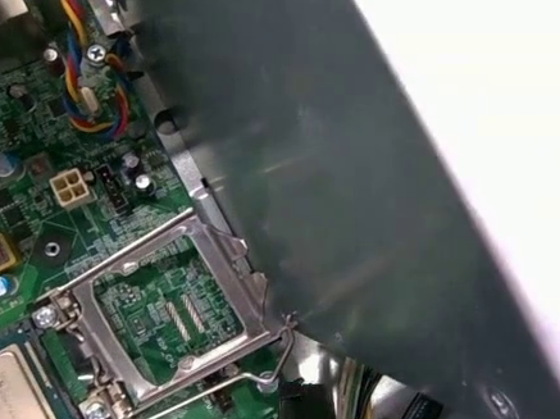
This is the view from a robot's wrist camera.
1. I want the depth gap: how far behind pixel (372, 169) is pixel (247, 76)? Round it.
Something like 3 cm.
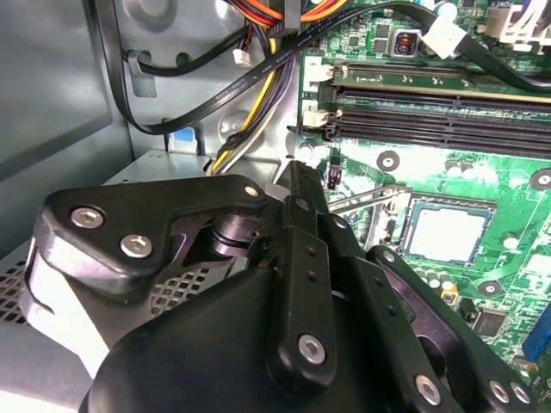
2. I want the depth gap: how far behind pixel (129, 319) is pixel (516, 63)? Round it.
Something like 8 cm.
